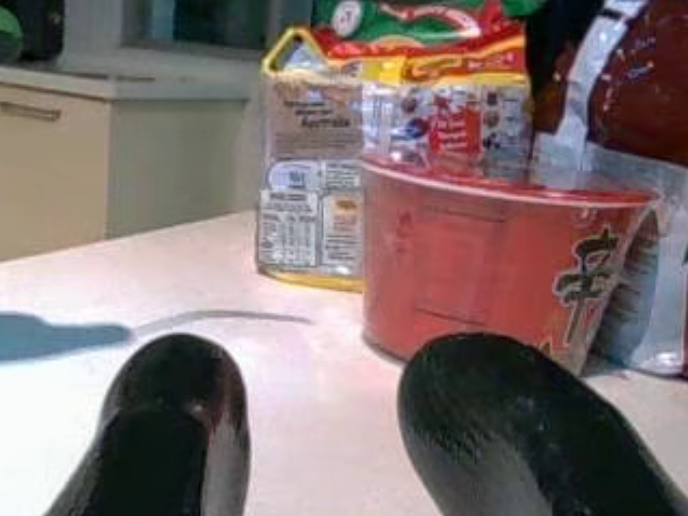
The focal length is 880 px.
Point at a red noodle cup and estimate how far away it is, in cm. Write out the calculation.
Location: (518, 260)
Endpoints: (367, 260), (615, 277)
Size in pixels = sqrt((615 - 367)^2 + (277 - 260)^2) = 249 px
Physical size: about 10.2 cm
Distance = focal length * physical size / size in pixels = 880 * 10.2 / 249 = 36.0 cm
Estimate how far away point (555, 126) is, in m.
0.447
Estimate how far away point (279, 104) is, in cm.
47.0
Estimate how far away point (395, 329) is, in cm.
37.9
